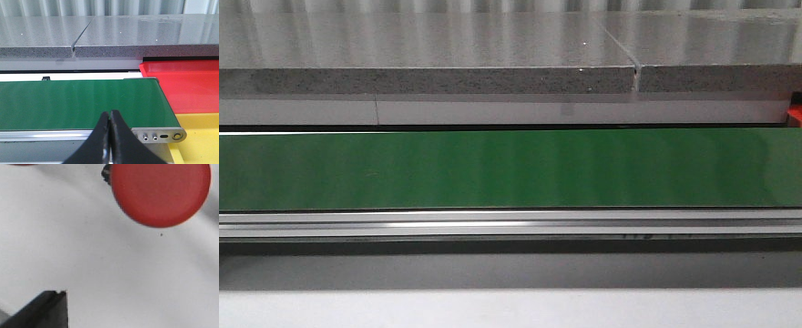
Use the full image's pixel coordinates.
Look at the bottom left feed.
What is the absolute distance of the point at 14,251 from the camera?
0.728ft

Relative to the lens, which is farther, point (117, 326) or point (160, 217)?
point (117, 326)

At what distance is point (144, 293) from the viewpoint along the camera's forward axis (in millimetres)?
229

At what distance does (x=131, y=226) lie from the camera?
220 mm

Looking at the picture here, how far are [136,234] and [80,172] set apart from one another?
0.157ft

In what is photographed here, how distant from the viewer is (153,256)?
22.4cm

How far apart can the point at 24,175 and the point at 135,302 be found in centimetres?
9.8

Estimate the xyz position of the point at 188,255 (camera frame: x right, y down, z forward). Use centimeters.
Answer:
(4.8, 0.6, 22.4)

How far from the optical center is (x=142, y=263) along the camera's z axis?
225 millimetres

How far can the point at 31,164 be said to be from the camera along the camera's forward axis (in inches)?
5.67

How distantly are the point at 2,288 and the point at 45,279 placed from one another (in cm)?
2.4

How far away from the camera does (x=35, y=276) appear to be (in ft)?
0.739

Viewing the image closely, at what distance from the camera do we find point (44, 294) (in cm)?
11.5

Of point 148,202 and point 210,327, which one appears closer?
point 148,202

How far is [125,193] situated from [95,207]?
7.7 centimetres

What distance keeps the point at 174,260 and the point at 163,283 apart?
0.016m

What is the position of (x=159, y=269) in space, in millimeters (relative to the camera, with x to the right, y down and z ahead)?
(30, 14, 226)

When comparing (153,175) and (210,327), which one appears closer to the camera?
(153,175)

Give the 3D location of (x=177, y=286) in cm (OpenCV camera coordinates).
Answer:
(4.1, 2.5, 22.8)

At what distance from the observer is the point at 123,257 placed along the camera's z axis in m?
0.224

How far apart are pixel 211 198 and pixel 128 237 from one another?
0.054 meters
